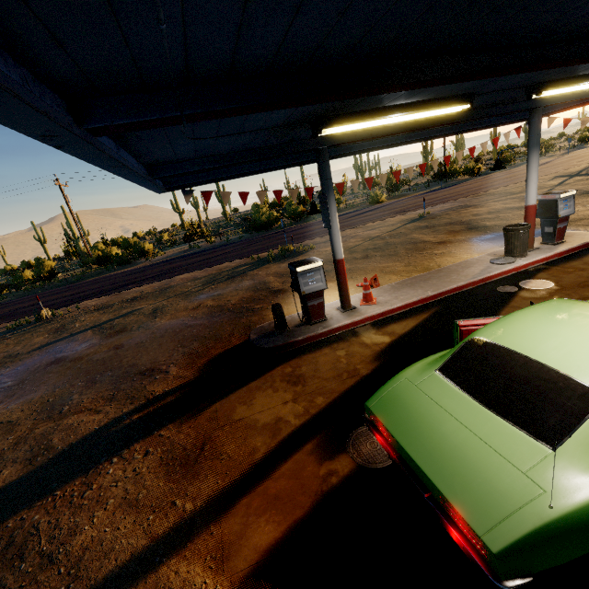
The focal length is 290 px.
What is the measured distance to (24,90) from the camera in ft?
4.94

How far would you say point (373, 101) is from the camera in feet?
14.1

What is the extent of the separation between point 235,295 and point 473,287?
7841 mm

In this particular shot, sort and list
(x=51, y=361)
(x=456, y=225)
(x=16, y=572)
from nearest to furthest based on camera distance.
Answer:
(x=16, y=572), (x=51, y=361), (x=456, y=225)

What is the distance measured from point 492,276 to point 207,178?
8.21 m

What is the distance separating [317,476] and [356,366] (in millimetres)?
2328

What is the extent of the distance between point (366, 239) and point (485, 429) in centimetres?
1337

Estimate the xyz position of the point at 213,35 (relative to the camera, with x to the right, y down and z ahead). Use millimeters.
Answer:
(-497, -1582, 1799)

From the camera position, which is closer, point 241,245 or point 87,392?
point 87,392

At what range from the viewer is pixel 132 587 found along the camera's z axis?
294cm

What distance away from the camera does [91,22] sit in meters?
1.47

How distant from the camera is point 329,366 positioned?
228 inches

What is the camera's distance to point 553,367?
2.60 m

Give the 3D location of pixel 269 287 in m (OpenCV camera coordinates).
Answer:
(-0.97, -0.26, 11.24)

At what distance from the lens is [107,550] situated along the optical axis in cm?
334

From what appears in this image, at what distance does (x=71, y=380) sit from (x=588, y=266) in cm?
1367

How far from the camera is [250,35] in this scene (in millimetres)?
1888

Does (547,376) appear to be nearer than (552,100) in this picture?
Yes

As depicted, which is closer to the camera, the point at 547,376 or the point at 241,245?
the point at 547,376

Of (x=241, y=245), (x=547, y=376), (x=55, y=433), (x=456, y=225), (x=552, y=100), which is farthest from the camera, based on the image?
(x=241, y=245)

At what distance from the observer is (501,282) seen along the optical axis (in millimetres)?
7777

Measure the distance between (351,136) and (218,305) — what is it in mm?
6936

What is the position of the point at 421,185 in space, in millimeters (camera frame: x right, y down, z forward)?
(15946, -13644, 36844)
